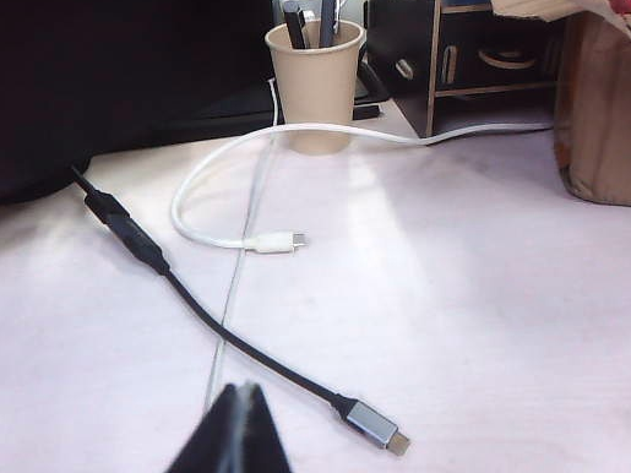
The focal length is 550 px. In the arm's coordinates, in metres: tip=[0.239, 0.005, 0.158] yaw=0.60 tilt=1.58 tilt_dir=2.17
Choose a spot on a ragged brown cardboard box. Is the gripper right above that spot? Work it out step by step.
Ragged brown cardboard box: pixel (620, 80)
Spot straight below the gripper: below the image
Error right in the image ≈ 0.193 m
Error up in the image ≈ 0.251 m
Image right, in the arm's axes = (cos(yaw), sin(yaw)) = (cos(0.60), sin(0.60)) = (0.825, 0.565)
Image up, in the arm's axes = (-sin(yaw), cos(yaw)) = (-0.565, 0.825)
Move = error right · image right + error up · image up = 0.193 · (0.825, 0.565) + 0.251 · (-0.565, 0.825) = (0.017, 0.316) m
Goal = tip + move = (0.239, 0.005) + (0.017, 0.316) = (0.256, 0.321) m
Length of the move = √(0.017² + 0.316²) = 0.316 m
Lined up (within 0.02 m)? 0.316 ≥ 0.02, so no
